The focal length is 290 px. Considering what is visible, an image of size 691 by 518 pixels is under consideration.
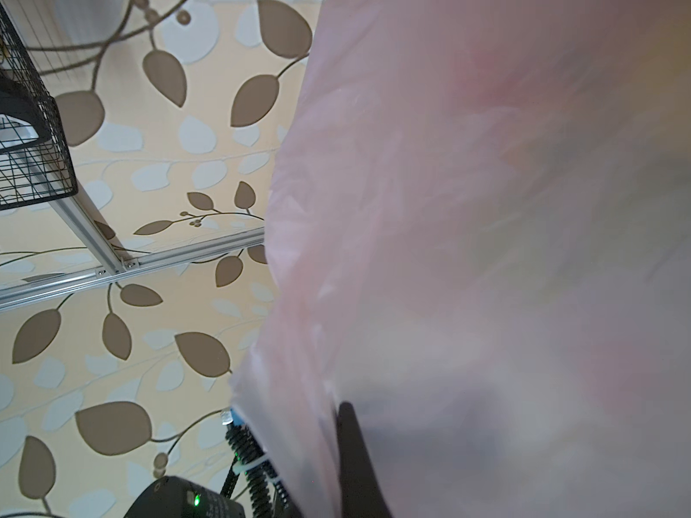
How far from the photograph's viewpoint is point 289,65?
47.3cm

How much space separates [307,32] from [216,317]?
2.107 ft

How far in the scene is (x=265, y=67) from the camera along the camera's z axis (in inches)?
18.05

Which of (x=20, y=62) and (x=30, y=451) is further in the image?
(x=30, y=451)

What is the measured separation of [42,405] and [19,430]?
0.046m

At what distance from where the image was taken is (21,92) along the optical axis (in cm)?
24.0

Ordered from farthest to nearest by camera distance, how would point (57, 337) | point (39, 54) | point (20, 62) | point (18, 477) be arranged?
point (57, 337) → point (18, 477) → point (39, 54) → point (20, 62)

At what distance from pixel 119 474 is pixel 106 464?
0.032 metres

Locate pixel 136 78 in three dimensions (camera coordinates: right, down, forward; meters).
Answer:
(-0.293, -0.237, 0.388)

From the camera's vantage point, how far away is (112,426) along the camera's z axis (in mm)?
609

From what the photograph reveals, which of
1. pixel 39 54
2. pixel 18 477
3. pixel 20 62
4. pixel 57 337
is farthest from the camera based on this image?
pixel 57 337

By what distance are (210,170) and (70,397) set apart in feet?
1.800

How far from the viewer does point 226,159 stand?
1.911 feet

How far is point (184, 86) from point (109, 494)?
0.732 meters

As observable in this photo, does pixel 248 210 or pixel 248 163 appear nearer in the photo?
pixel 248 163

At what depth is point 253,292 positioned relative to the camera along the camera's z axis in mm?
822

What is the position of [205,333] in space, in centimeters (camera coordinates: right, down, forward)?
(-36.2, 17.9, 73.9)

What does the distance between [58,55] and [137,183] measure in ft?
0.753

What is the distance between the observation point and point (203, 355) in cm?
71.8

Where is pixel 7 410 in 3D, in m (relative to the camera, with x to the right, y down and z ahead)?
(-0.684, 0.286, 0.568)

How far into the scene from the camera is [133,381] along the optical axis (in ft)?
2.138

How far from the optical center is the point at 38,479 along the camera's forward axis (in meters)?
0.544

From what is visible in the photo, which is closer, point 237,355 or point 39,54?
point 39,54
